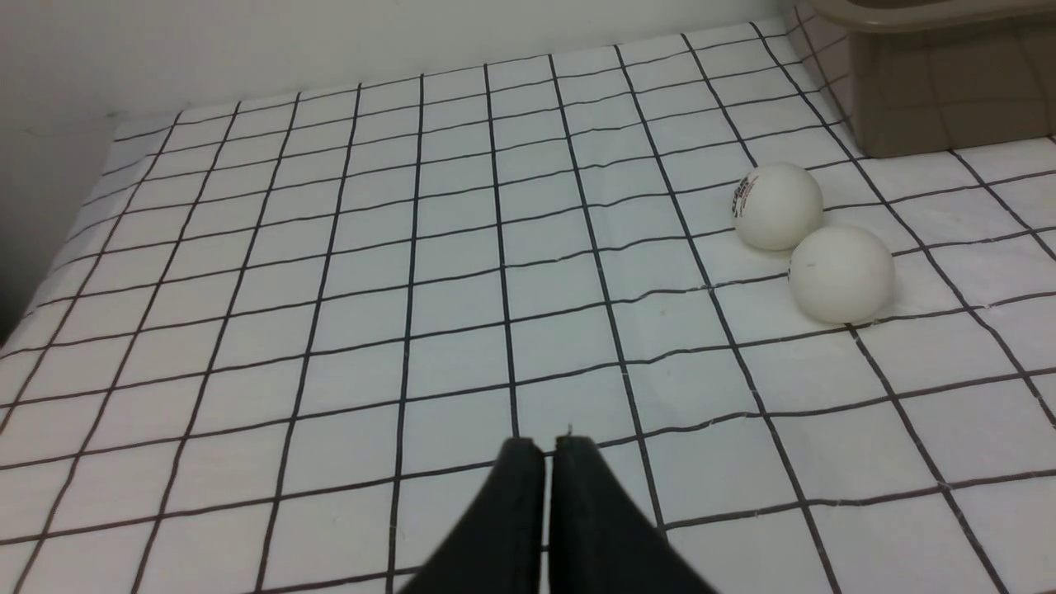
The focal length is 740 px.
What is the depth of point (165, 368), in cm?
36.7
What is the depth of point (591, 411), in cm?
31.3
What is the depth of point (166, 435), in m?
0.335
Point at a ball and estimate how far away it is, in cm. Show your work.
Pixel: (841, 269)
Endpoints: (838, 323), (844, 226)
Size in pixels = √((844 - 838)² + (323 - 226)²) = 97 px
Actual size ≈ 4.2 cm
Depth = focal length · actual size / size in pixels = 740 · 4.2 / 97 = 32.0 cm
